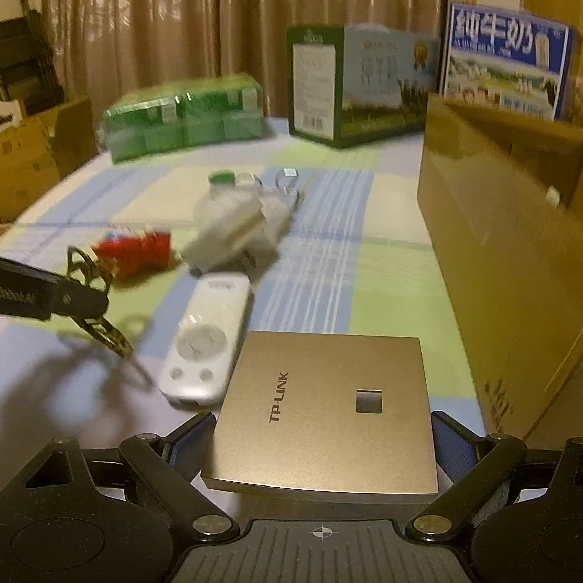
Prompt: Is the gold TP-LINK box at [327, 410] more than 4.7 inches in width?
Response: No

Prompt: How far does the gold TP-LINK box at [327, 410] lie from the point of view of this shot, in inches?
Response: 5.3 inches

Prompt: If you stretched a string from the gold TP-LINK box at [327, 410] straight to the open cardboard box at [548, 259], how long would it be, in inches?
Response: 4.2 inches

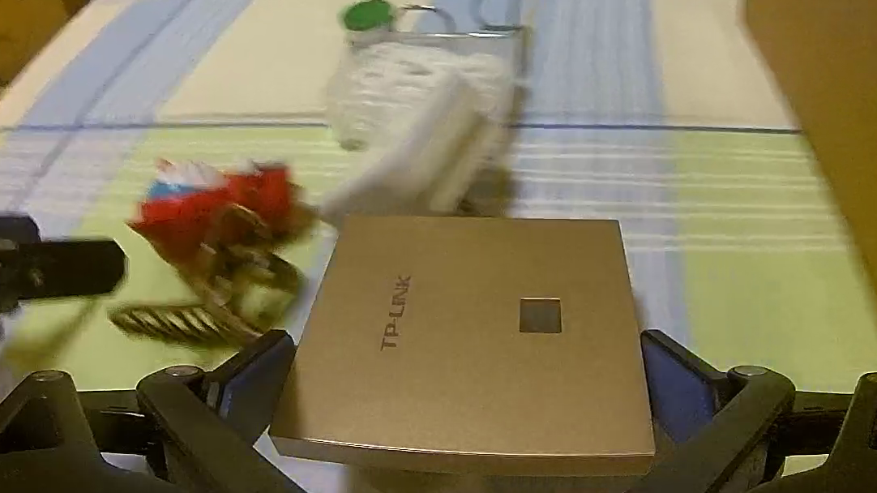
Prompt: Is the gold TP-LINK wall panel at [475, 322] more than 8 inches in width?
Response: No

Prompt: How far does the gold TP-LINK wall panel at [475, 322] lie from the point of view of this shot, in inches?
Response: 5.4 inches

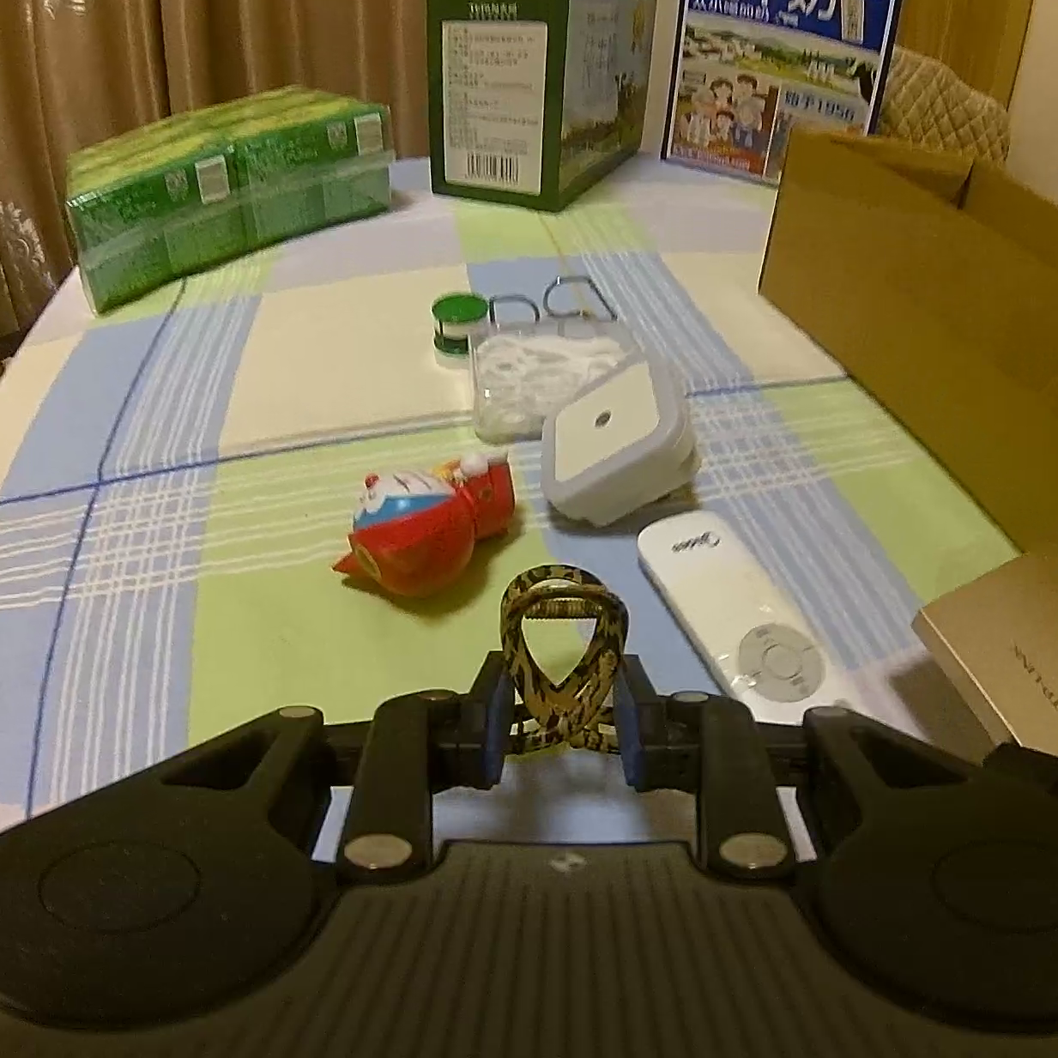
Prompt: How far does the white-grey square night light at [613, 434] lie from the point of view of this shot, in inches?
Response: 9.7 inches

